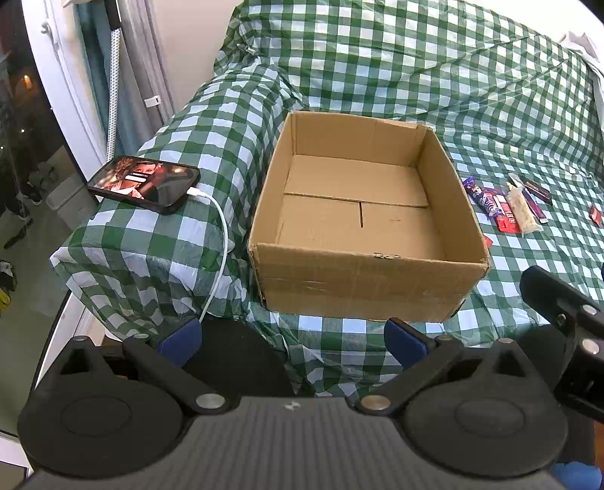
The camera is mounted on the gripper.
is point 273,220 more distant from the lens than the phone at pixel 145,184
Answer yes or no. Yes
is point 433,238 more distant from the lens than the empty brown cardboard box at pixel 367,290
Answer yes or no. Yes
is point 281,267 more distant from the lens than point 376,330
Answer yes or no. No
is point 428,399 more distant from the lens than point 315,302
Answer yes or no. No
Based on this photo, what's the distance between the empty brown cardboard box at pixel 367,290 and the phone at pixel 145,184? Approximately 29.4 cm
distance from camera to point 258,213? Approximately 32.0 cm
